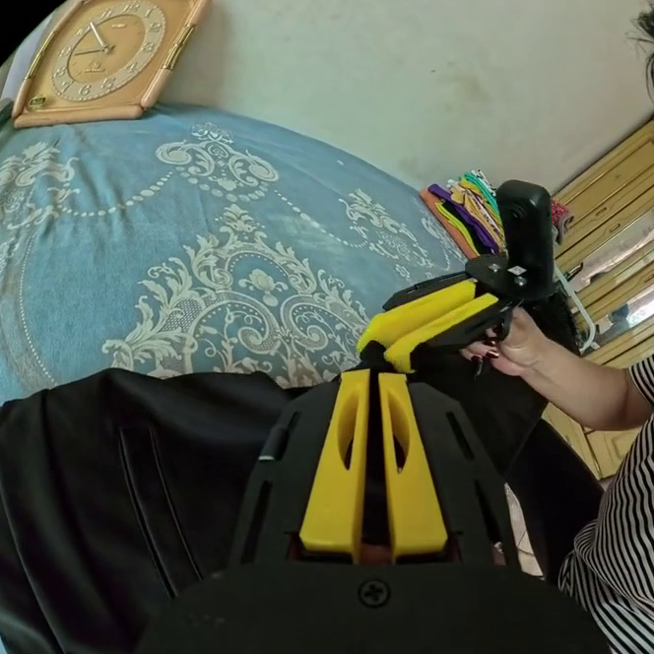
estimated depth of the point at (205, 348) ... 35.2 cm
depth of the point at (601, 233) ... 148.8 cm
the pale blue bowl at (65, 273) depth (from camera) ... pale blue bowl not found
